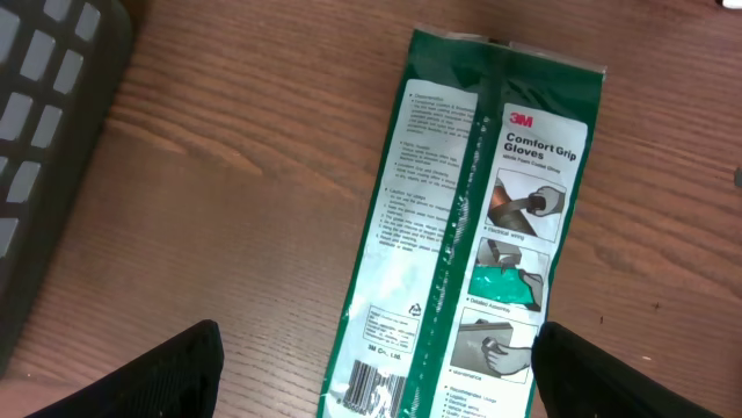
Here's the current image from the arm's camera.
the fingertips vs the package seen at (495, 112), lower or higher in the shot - lower
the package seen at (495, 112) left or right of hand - right
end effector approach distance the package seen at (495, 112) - 18.9 cm
